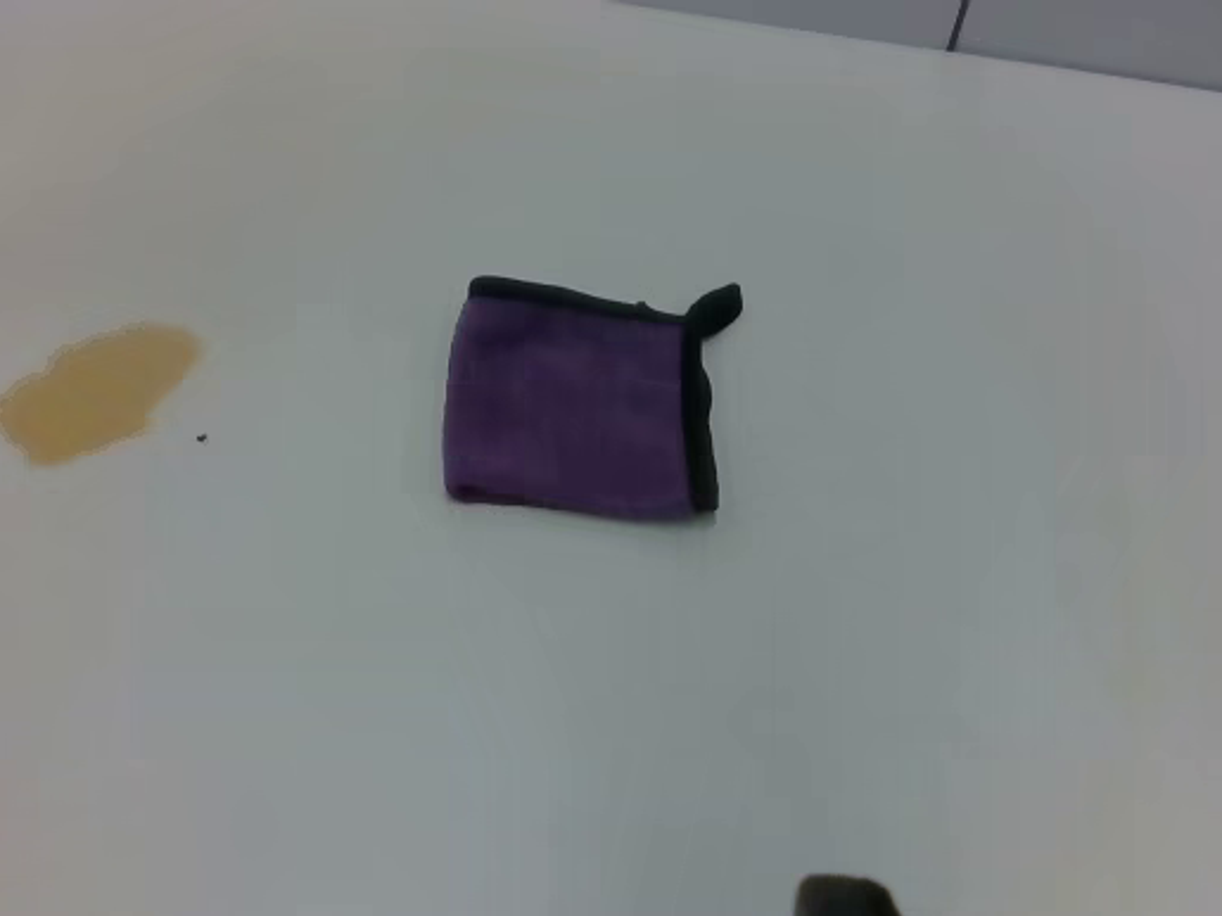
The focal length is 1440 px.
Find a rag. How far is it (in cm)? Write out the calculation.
Location: (580, 399)
Endpoints: (447, 380), (711, 406)
Apparent span = sqrt((711 - 447)^2 + (406 - 380)^2) = 265 px
Real span ≈ 11.2 cm
Distance = focal length * real span / apparent span = 1440 * 11.2 / 265 = 60.9 cm
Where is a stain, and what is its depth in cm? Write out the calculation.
Location: (96, 390)
Endpoints: (0, 431), (203, 350)
Apparent span = sqrt((203 - 0)^2 + (431 - 350)^2) = 219 px
Real span ≈ 8.8 cm
Distance = focal length * real span / apparent span = 1440 * 8.8 / 219 = 57.9 cm
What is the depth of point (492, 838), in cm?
50.8
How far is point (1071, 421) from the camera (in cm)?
63.9
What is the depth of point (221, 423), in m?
0.601
